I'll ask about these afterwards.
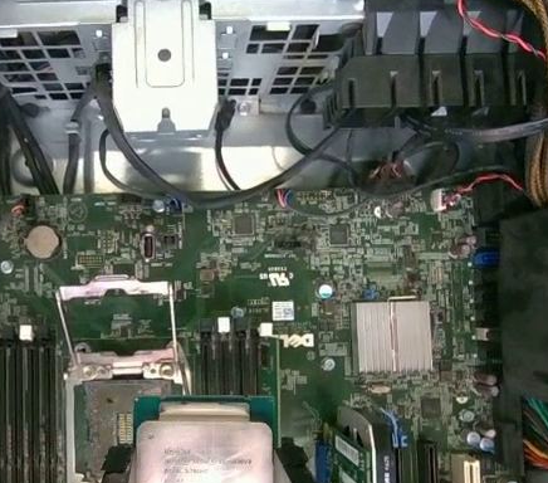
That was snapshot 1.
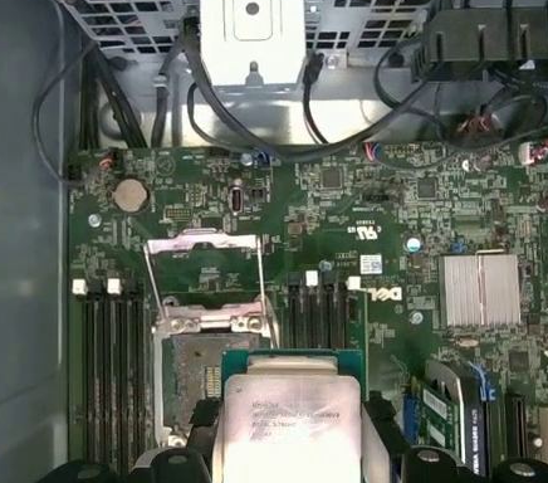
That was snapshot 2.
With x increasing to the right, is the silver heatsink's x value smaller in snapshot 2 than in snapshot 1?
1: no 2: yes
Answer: 1
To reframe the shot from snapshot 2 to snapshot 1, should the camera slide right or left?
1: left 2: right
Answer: 2
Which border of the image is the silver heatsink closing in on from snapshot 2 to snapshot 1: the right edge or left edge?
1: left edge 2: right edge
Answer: 1
